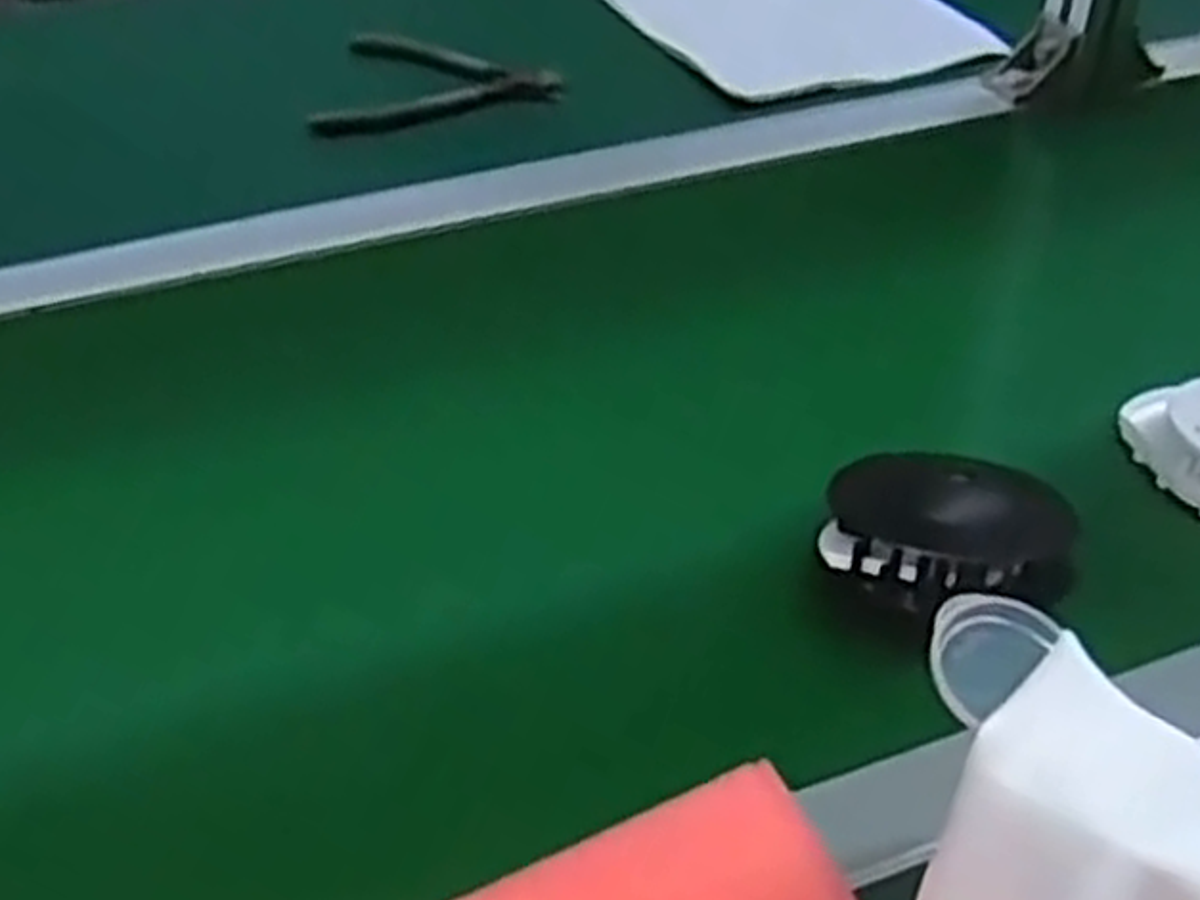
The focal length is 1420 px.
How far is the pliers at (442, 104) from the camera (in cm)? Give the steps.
Edge pixels: (309, 117), (561, 94)
Real size across the view: about 15.4 cm
Size in the image = sqrt((561 - 309)^2 + (117 - 94)^2) = 253 px
Depth = focal length * real size / size in the image = 1420 * 15.4 / 253 = 86.4 cm
